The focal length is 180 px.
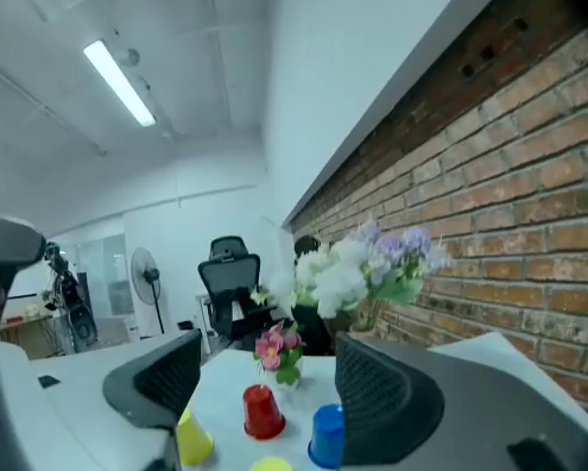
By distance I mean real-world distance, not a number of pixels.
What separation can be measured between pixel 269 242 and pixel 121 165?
2992mm

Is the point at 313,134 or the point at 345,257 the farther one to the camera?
the point at 313,134

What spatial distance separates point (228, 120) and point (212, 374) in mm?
3200

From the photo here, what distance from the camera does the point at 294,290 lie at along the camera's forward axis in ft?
0.922

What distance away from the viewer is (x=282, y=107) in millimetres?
1365

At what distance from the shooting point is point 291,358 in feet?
0.961

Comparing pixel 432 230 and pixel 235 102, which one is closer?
pixel 432 230

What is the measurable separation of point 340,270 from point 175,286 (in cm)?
270.0

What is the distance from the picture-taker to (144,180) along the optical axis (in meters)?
2.296

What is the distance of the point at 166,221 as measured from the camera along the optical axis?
2299mm

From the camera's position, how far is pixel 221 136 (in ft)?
8.646

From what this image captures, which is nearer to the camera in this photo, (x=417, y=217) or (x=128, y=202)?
(x=417, y=217)

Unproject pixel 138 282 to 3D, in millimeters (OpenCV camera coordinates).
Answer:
(-2120, 628, 1870)

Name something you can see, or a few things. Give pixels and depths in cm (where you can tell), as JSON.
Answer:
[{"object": "blue cup", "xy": [327, 437]}, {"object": "red cup", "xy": [263, 413], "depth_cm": 19.9}]

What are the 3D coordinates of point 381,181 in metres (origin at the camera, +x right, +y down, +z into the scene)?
(0.369, -0.226, 0.720)

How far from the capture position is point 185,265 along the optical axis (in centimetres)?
226.0

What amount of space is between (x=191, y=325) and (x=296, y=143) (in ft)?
8.234

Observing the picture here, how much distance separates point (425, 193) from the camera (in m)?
0.527
